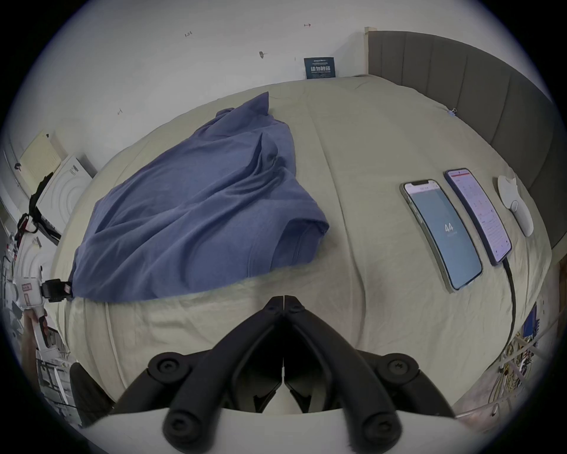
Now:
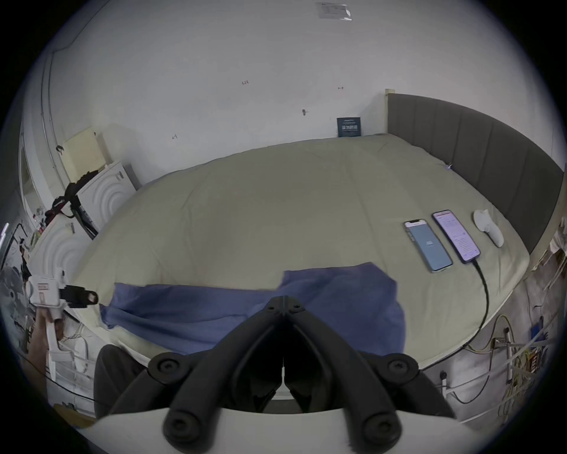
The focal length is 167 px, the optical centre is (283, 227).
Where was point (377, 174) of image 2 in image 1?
[352, 110]
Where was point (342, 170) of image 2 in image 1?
[298, 107]
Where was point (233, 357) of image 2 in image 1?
on the gripper
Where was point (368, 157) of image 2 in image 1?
[340, 93]
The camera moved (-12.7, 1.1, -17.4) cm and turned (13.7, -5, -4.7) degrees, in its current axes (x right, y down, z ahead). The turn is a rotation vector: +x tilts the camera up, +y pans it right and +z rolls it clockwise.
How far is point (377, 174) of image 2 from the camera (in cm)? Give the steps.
Match in image 1: (352, 110)
Lens distortion: too large to triangulate
Estimated depth ≈ 51.0 cm
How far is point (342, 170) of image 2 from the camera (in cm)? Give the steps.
Match in image 1: (298, 107)
Lens distortion: too large to triangulate
Estimated depth ≈ 57.1 cm
